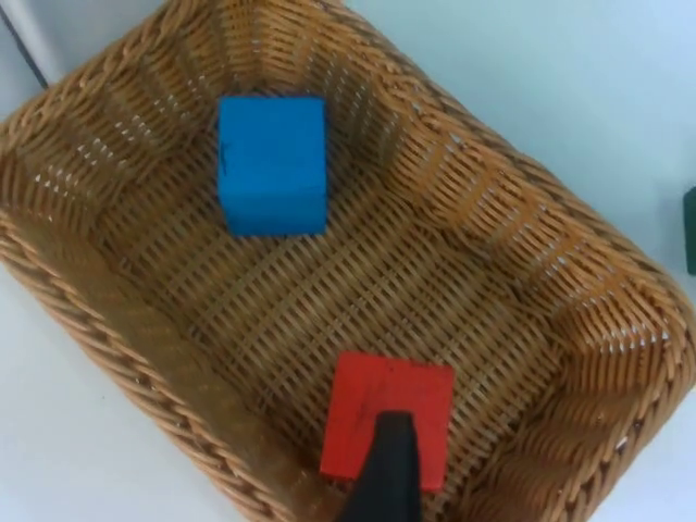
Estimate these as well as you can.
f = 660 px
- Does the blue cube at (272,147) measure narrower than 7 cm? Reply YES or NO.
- YES
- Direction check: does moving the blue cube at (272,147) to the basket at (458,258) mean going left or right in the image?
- right
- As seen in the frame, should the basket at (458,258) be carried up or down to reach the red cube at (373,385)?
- down
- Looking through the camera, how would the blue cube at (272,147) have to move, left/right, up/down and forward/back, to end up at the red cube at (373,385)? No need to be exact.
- right 5 cm / down 10 cm / back 3 cm
